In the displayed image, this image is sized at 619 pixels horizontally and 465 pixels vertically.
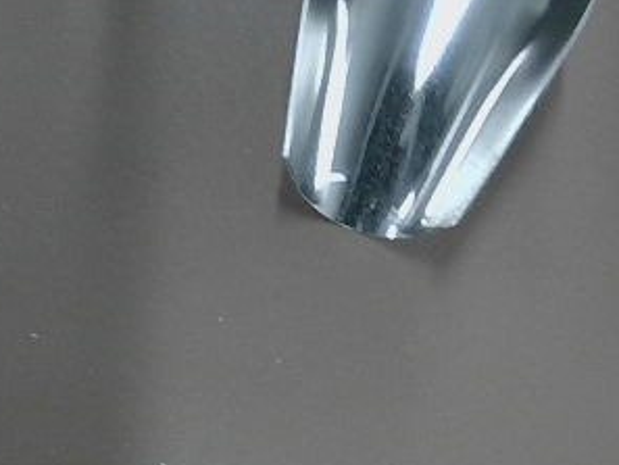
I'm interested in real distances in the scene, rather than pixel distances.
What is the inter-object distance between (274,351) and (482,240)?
0.088 m

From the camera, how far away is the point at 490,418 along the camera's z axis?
35.9 centimetres

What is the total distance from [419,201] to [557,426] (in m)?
0.100

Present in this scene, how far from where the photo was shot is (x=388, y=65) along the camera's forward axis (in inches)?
13.67

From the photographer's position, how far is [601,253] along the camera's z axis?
0.367m

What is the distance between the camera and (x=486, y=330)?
0.362 meters

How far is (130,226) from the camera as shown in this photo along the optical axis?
357 millimetres

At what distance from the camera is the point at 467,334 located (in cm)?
36.1

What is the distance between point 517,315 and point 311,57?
12.2cm

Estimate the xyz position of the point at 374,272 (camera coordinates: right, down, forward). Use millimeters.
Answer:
(24, 15, 361)

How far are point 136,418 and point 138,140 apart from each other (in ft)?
0.338

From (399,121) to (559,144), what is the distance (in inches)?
2.58

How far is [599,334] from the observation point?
1.195ft

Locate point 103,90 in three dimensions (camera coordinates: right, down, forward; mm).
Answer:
(-77, -52, 360)

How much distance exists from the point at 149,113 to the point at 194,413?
0.113 meters

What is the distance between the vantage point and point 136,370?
35.3 centimetres

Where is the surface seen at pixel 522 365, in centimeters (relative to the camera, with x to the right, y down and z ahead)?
(8.0, 5.0, 36.2)

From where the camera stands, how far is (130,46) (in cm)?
36.2
